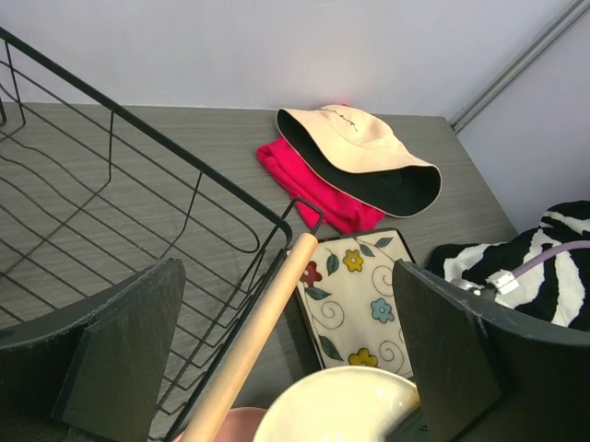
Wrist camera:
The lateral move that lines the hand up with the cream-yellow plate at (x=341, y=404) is 4.8 cm to the right.
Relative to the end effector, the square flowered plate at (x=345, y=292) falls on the right.
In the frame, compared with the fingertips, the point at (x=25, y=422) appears lower.
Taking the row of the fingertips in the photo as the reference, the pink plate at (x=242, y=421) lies below it.
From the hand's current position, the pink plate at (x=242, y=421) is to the left.
